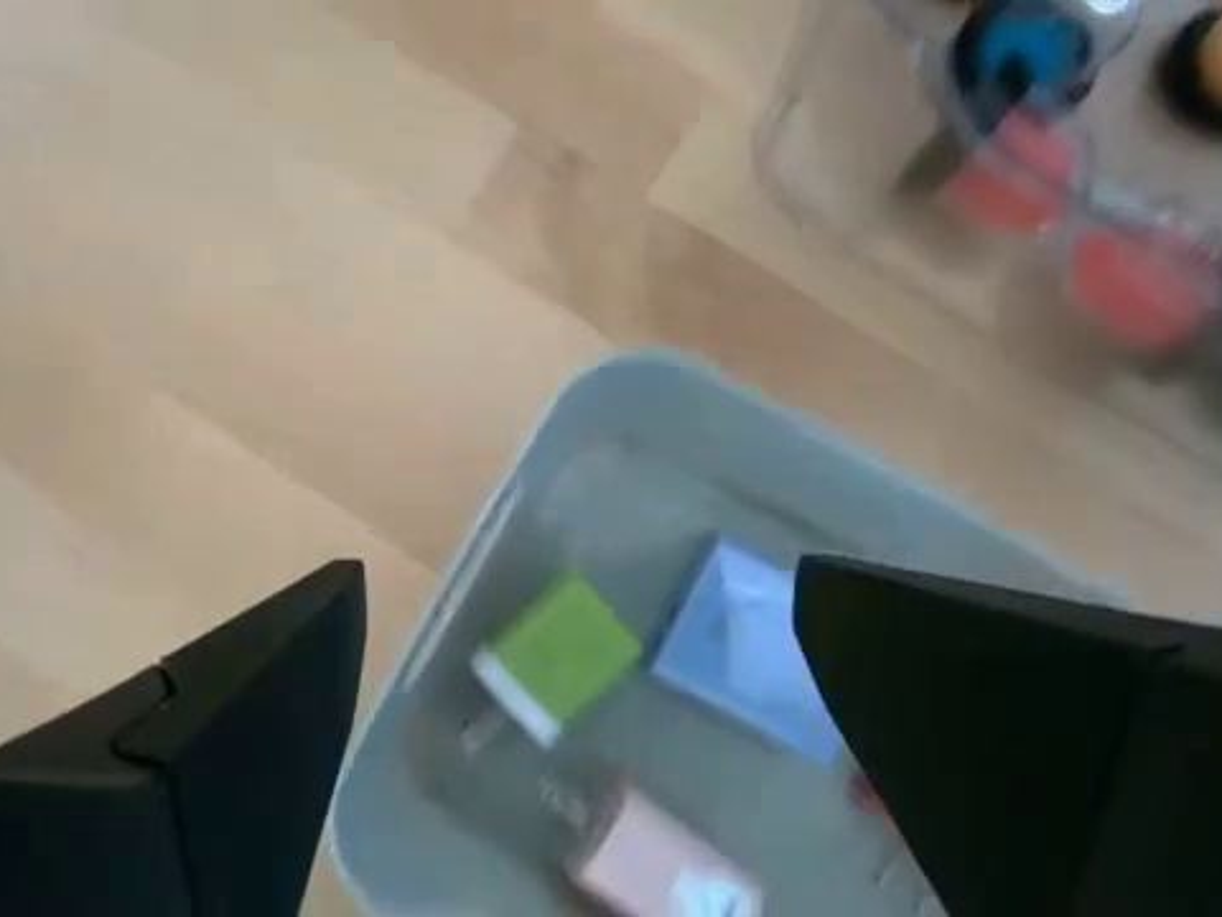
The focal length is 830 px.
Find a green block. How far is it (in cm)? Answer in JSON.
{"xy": [558, 648], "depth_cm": 22.4}
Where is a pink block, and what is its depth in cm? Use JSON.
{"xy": [663, 859], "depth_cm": 20.5}
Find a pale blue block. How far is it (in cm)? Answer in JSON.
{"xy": [734, 643], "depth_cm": 23.0}
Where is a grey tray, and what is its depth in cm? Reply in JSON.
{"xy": [518, 546], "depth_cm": 26.0}
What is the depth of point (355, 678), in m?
0.10
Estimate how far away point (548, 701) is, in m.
0.22
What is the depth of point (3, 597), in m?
0.26
